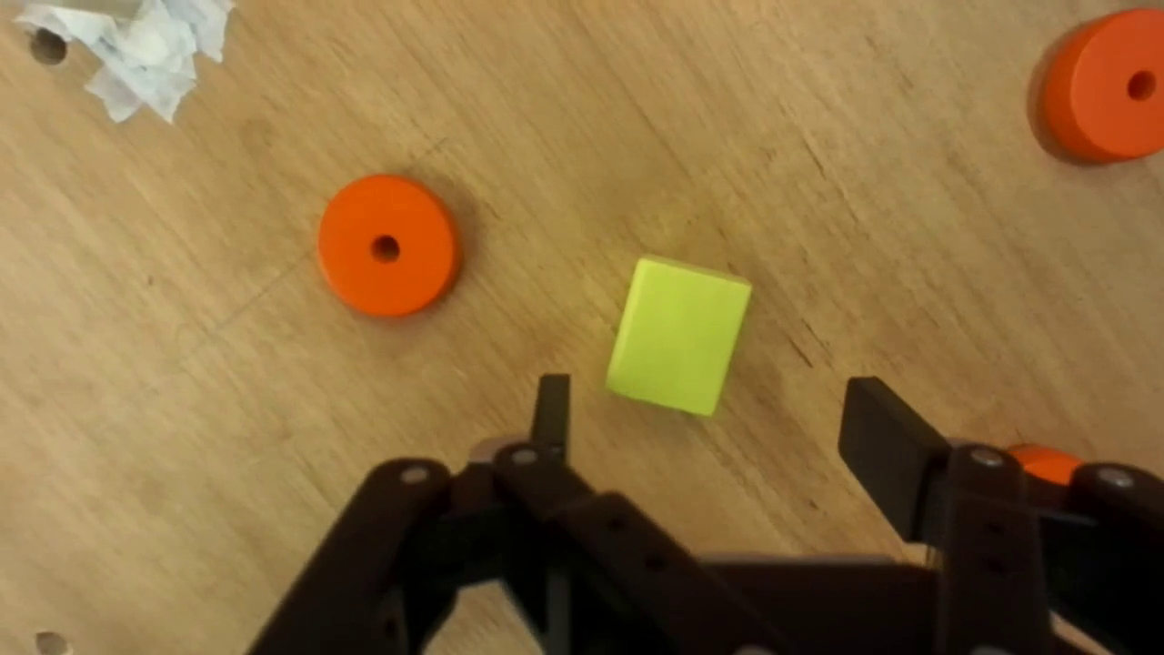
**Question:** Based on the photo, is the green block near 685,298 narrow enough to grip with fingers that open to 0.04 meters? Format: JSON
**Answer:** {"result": true}

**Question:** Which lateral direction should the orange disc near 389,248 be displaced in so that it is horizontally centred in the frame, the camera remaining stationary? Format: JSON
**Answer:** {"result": "right"}

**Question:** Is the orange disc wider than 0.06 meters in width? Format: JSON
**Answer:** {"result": false}

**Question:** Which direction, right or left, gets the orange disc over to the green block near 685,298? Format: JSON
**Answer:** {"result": "right"}

